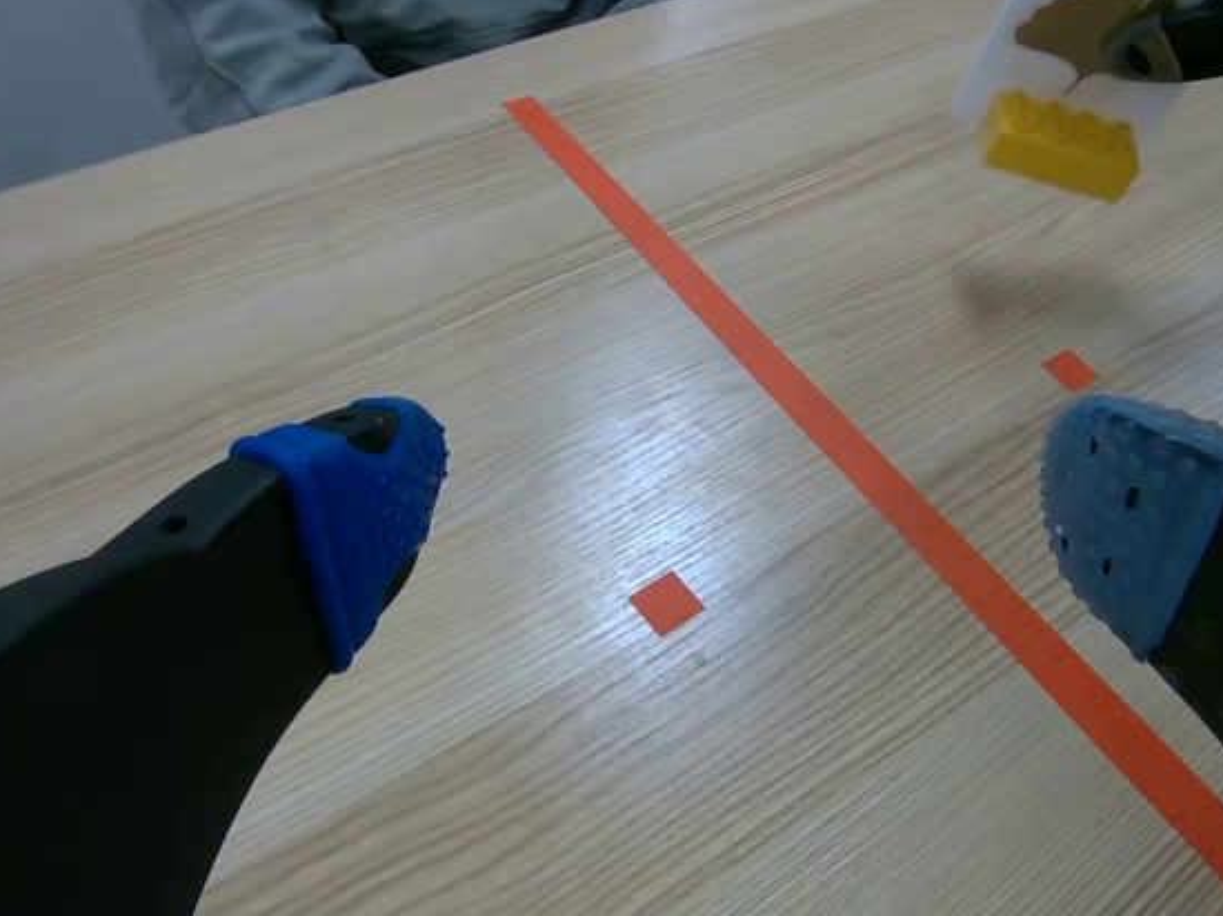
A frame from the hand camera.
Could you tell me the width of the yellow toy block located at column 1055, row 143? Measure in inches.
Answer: about 1.4 in
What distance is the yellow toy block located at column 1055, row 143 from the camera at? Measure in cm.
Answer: about 37.7 cm
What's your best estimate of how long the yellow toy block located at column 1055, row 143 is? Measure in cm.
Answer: about 6.8 cm
